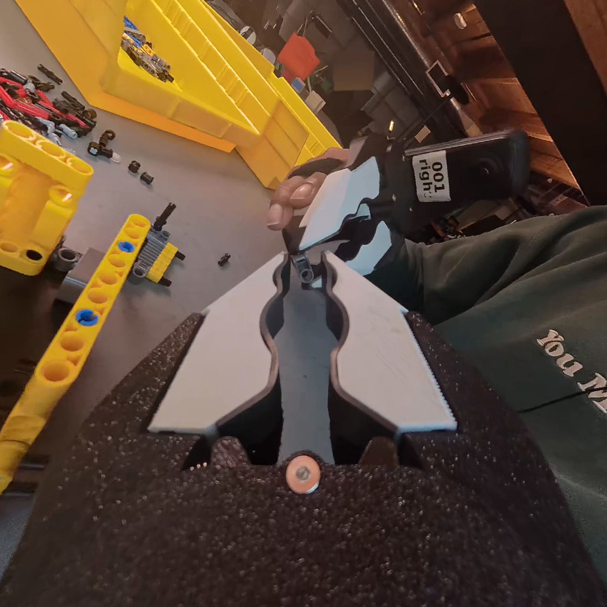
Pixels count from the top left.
<question>Estimate depth: the point at column 268, row 178.
1: 76 cm 2: 24 cm 3: 43 cm</question>
<answer>3</answer>
<question>Estimate depth: the point at column 222, row 456.
1: 12 cm 2: 6 cm 3: 22 cm</question>
<answer>2</answer>
<question>Estimate depth: the point at column 576, row 543.
1: 5 cm 2: 10 cm 3: 21 cm 4: 45 cm</question>
<answer>1</answer>
